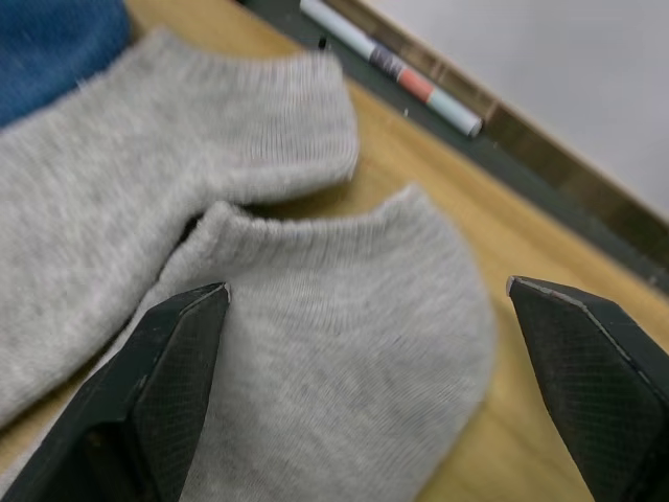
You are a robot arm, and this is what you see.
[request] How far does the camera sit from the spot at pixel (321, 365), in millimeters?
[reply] It's about 103 mm away.
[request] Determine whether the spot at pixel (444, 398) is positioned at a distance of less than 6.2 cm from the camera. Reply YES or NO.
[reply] NO
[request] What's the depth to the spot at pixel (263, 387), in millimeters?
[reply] I'd estimate 99 mm.
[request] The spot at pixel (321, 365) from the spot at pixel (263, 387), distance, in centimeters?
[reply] Somewhere around 1.5 cm.
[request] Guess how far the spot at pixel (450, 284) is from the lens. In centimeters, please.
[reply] 11.6 cm.
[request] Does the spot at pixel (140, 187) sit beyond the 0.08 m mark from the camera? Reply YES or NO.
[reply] YES
